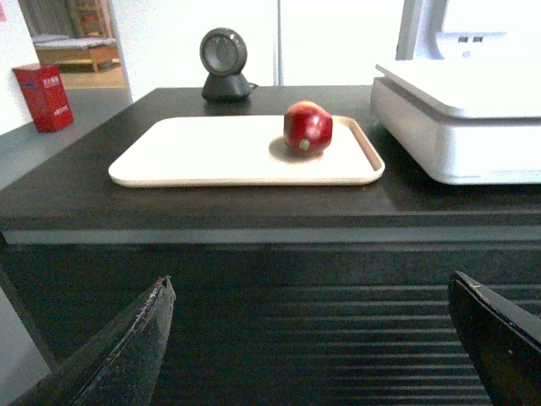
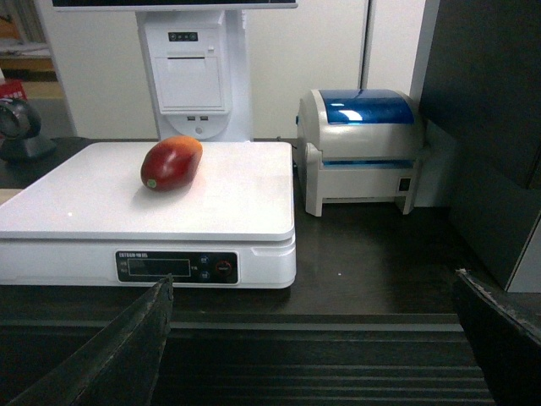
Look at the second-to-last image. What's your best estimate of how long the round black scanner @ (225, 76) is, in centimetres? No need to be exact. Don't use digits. thirteen centimetres
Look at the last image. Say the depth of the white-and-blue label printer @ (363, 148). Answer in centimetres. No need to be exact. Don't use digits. forty-nine centimetres
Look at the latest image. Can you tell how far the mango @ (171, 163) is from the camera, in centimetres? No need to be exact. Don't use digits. forty centimetres
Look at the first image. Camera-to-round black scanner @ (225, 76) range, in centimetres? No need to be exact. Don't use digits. sixty-eight centimetres
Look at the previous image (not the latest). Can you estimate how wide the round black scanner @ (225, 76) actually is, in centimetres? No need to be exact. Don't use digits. eight centimetres
